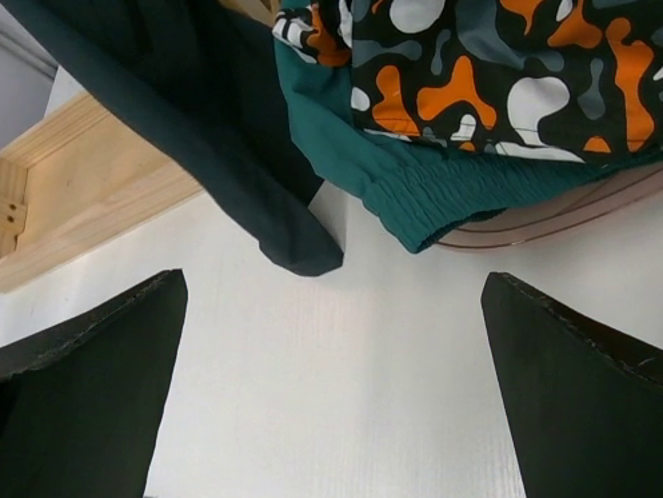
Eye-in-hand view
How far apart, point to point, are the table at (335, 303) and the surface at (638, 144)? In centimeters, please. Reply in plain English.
Around 27.9 cm, point to point.
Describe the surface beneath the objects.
It is a plain, smooth, whitish surface.
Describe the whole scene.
Two dark gripper fingers reach in from the lower corners over a pale surface. At the top are a dark piece of fabric and a green fabric item with a black, orange, white and grey blobby pattern, partly over a pinkish curved object. Part of a light wooden box or frame is at the left.
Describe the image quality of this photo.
The photo is fairly evenly lit but somewhat soft and grainy.
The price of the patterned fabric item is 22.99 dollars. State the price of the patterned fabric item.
22.99 dollars
